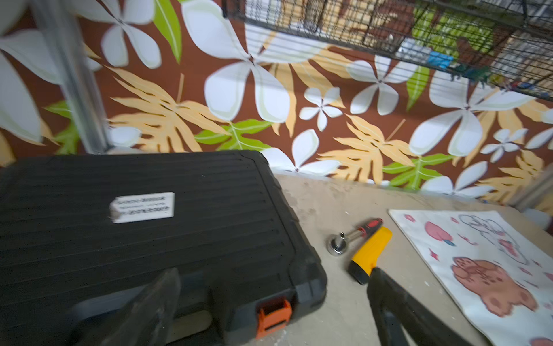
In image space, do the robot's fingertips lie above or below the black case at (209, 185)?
Below.
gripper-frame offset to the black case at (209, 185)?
Left by 9.6 centimetres; down by 6.1 centimetres; forward by 18.4 centimetres.
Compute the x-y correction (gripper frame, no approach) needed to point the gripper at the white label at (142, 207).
Left by 16.1 centimetres; down by 5.7 centimetres.
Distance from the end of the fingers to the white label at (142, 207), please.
21.4 centimetres.
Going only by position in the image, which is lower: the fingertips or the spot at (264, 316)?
The spot at (264, 316).
